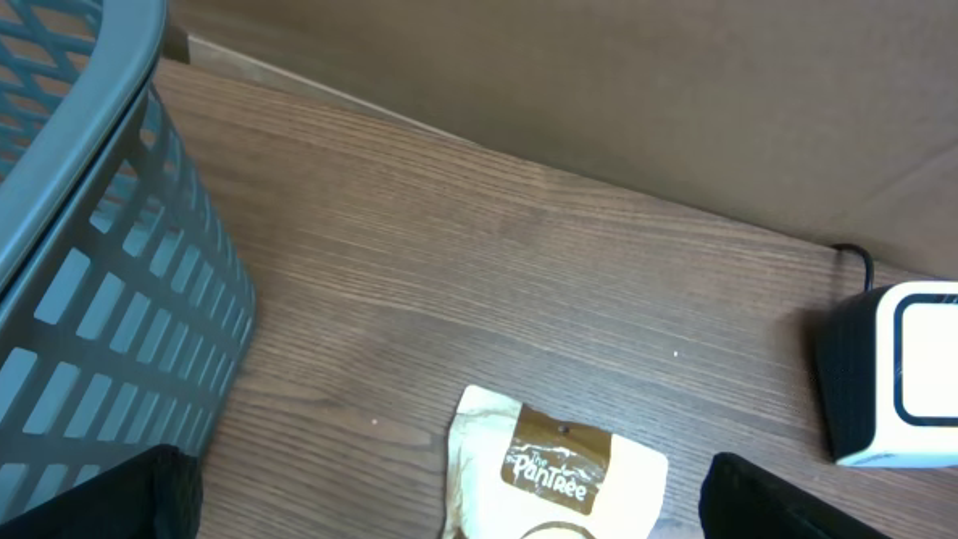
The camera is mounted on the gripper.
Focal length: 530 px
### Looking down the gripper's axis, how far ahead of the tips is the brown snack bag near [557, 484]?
19.2 centimeters

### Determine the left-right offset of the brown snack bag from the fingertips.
right: 7.6 centimeters

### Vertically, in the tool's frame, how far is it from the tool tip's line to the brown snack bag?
down: 20.3 centimeters

